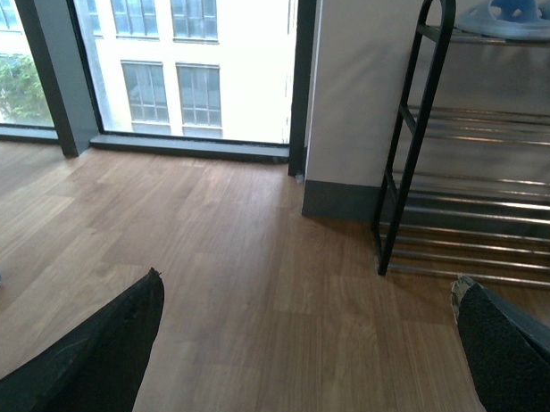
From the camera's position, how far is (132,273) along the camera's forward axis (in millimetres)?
800

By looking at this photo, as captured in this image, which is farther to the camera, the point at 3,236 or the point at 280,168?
the point at 280,168

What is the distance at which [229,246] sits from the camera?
2.898ft

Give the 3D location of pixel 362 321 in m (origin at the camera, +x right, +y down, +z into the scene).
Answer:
(0.172, 0.228, 0.700)

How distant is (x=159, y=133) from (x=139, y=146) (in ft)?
0.68

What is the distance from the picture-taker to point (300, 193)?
3.655ft

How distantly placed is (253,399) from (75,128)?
1.23m

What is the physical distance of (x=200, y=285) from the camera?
0.77 meters

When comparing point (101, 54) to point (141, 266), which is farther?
point (101, 54)

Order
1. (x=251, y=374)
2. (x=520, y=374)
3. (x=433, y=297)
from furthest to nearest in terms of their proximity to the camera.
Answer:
(x=433, y=297) → (x=251, y=374) → (x=520, y=374)

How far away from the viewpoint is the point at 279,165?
1.29 metres

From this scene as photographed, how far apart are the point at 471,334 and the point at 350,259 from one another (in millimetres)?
782

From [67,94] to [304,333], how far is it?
122.1cm

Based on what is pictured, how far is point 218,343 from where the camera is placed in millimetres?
651

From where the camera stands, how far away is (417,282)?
793mm

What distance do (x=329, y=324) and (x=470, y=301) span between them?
2.107ft

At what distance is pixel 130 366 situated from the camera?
3.13 inches

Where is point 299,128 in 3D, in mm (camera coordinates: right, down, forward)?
(83, -260, 1205)

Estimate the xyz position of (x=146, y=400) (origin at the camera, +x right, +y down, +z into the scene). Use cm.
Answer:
(-20.5, 31.2, 56.1)

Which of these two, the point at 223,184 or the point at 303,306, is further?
the point at 223,184

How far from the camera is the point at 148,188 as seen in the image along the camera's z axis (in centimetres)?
112.8

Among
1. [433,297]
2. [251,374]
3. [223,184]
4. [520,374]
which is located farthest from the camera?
[223,184]

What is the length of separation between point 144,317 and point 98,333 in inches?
0.58
